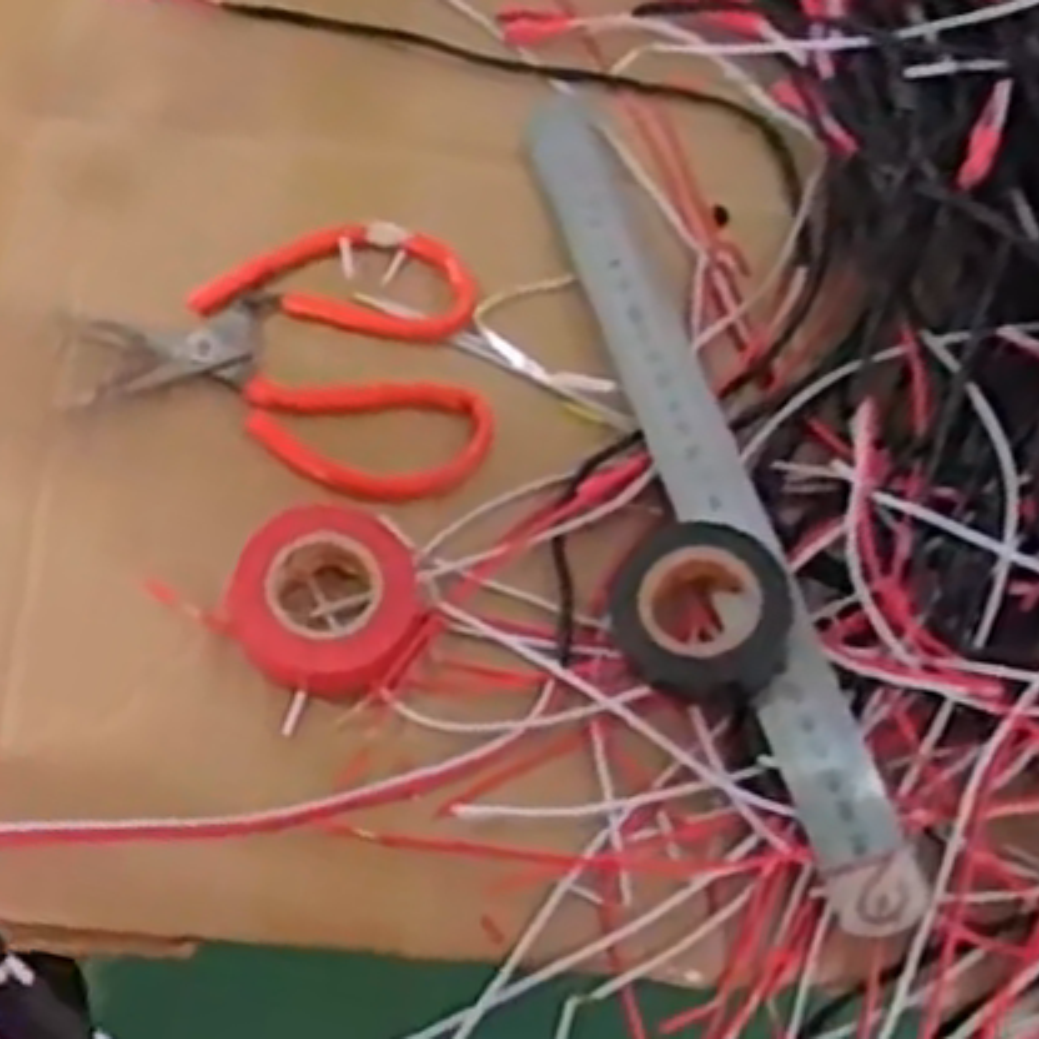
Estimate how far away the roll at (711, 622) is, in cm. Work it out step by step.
Opposite edges: (606, 611), (794, 611)
Real size parallel to the image plane ≈ 6.1 cm
Apparent size = 794 - 606 = 188 px
Focal length ≈ 1610 px
Depth = focal length * real size / apparent size = 1610 * 6.1 / 188 = 52.2 cm
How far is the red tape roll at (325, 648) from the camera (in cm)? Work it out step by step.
Opposite edges: (220, 608), (428, 608)
Real size parallel to the image plane ≈ 6.8 cm
Apparent size = 428 - 220 = 208 px
Depth = focal length * real size / apparent size = 1610 * 6.8 / 208 = 52.6 cm
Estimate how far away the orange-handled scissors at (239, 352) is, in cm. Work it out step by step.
Opposite edges: (82, 404), (489, 404)
Real size parallel to the image plane ≈ 14.5 cm
Apparent size = 489 - 82 = 407 px
Depth = focal length * real size / apparent size = 1610 * 14.5 / 407 = 57.4 cm
